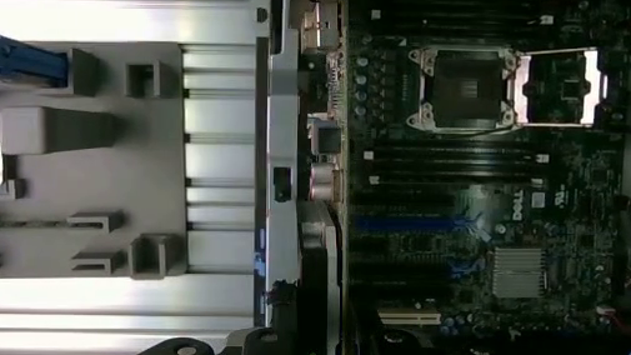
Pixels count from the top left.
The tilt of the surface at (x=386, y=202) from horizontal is 3 deg.
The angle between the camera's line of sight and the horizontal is 83 deg.
